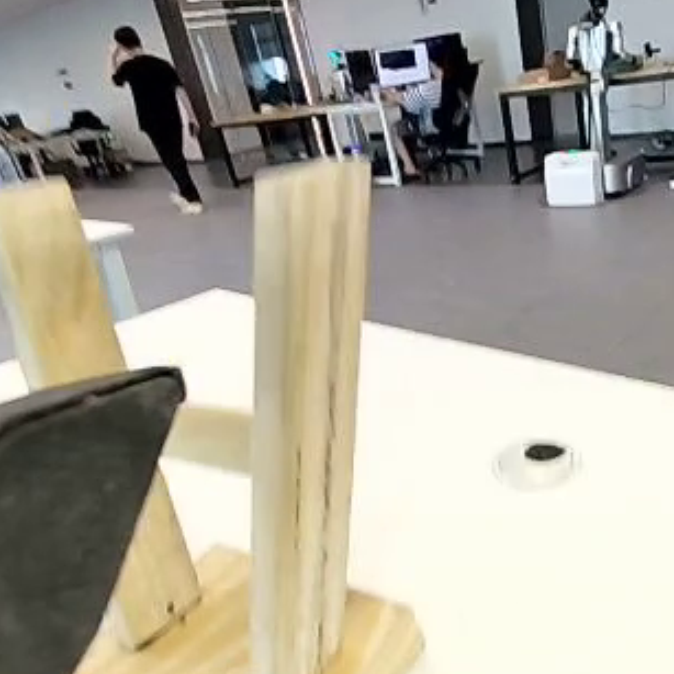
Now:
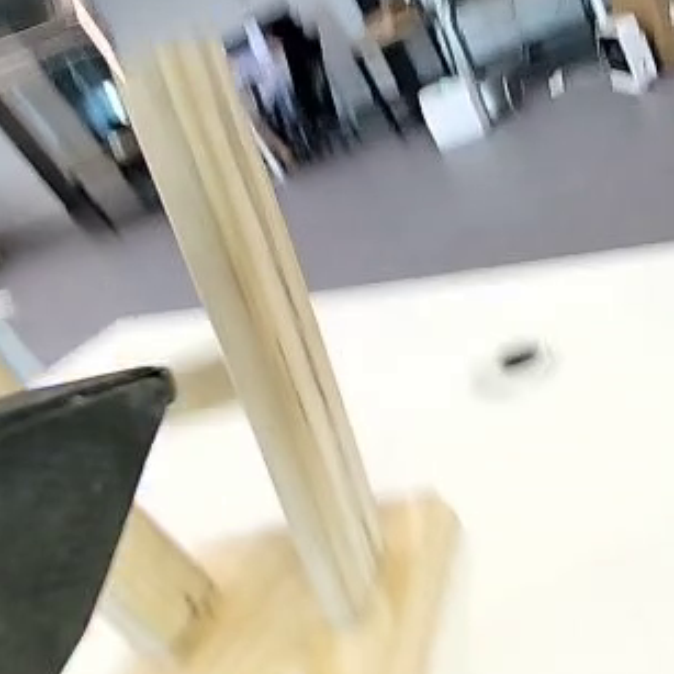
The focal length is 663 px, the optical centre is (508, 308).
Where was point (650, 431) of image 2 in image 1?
[636, 575]
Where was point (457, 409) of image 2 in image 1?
[474, 481]
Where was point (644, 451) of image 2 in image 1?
[623, 592]
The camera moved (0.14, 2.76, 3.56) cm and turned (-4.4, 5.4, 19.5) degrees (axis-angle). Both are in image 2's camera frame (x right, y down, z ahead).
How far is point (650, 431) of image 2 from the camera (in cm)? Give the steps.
Same point in image 1: (636, 575)
Lens distortion: small
With the camera's turn undone = (636, 575) rotated by (4.4, -5.4, -19.5) degrees = (640, 469)
Disparity in y = 469 - 431 = 38 px
Pixels from centre = 469 - 308 = 161 px
Depth = (focal length * move down - pixels from centre * move ahead) / disparity = (663 * 2.76 - 161 * 3.56) / 38 = (1829.88 - 573.16) / 38 = 1256.72 / 38 = 33.1 cm
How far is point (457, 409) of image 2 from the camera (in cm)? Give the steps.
Same point in image 1: (474, 481)
Lens distortion: small
With the camera's turn undone = (474, 481) rotated by (4.4, -5.4, -19.5) degrees = (464, 441)
Disparity in y = 441 - 409 = 32 px
Pixels from centre = 441 - 308 = 133 px
Depth = (focal length * move down - pixels from centre * move ahead) / disparity = (663 * 2.76 - 133 * 3.56) / 32 = (1829.88 - 473.48) / 32 = 1356.4 / 32 = 42.4 cm
